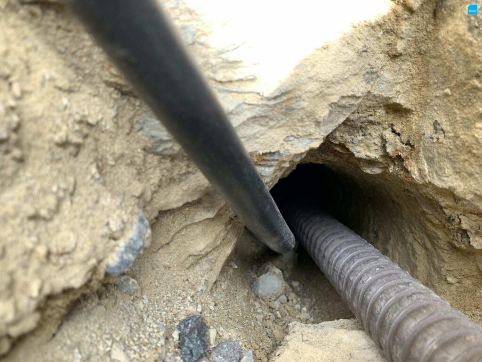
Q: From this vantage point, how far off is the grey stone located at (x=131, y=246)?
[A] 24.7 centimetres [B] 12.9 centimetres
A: [A] 24.7 centimetres
